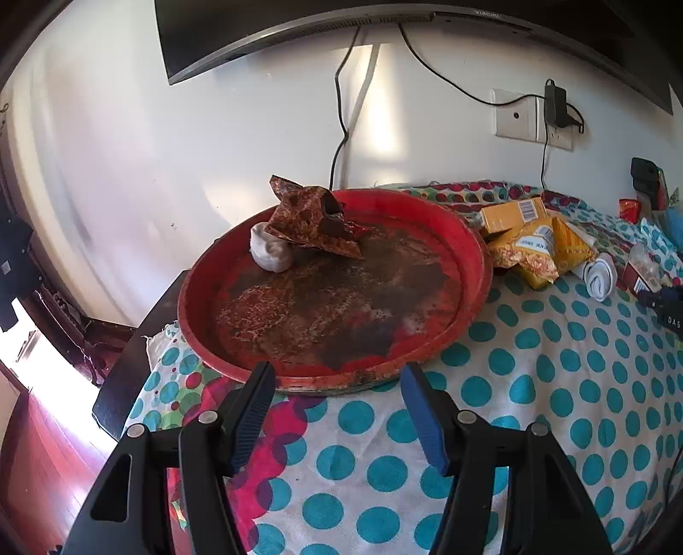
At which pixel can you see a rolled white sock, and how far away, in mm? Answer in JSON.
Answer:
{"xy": [268, 251], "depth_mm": 276}

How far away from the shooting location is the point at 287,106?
0.360 metres

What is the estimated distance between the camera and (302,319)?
0.240m

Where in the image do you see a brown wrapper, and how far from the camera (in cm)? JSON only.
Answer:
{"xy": [311, 217], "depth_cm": 26.0}

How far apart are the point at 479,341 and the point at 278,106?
17.99 inches

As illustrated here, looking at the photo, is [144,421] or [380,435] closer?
[380,435]

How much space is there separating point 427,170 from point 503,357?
0.346 metres

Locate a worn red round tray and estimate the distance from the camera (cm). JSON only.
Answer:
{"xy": [473, 265], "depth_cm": 23.1}

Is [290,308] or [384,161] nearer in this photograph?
[290,308]

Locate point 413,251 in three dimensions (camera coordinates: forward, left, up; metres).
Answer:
(0.294, -0.089, 0.051)

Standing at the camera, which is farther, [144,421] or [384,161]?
[384,161]

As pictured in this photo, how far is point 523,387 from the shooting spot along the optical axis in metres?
0.144

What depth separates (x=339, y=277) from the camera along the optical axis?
0.917 ft

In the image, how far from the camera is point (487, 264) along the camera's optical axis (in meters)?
0.200

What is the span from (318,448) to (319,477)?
0.065 feet

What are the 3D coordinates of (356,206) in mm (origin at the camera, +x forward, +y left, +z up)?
(382, -30, 133)

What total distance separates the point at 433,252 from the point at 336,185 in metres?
0.250

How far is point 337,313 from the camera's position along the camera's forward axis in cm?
23.9

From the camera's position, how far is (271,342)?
0.224 metres

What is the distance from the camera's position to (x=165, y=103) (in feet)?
1.171
